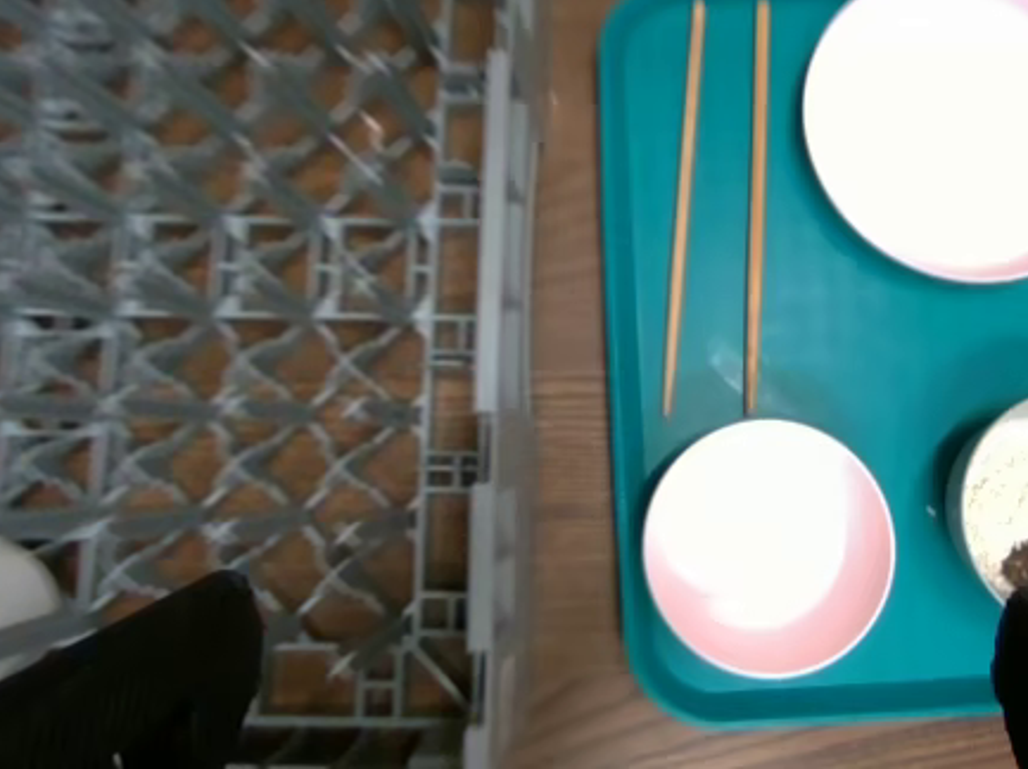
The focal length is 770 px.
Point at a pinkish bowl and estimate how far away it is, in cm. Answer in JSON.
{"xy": [768, 523], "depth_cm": 40.4}
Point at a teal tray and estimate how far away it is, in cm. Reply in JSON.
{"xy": [900, 352], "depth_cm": 42.5}
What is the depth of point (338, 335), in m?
0.41
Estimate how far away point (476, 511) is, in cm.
31.2
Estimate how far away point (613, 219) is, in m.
0.42
